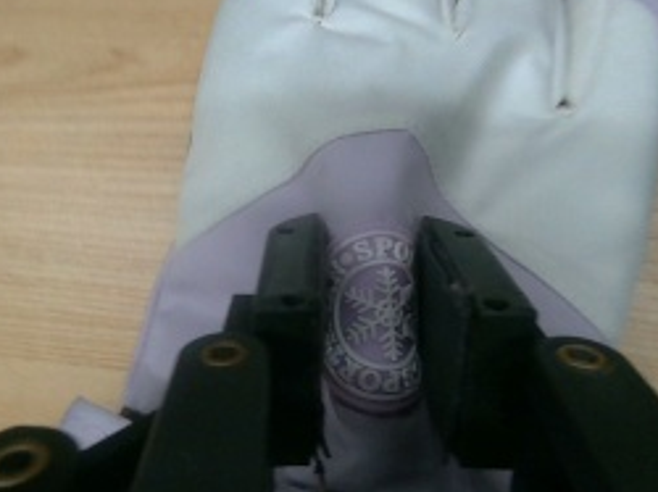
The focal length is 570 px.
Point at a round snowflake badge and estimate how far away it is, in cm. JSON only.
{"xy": [372, 340], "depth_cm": 9.1}
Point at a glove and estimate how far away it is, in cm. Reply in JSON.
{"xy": [427, 88], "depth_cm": 10.8}
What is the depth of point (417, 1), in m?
0.119
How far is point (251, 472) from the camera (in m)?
0.052
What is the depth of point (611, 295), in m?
0.102
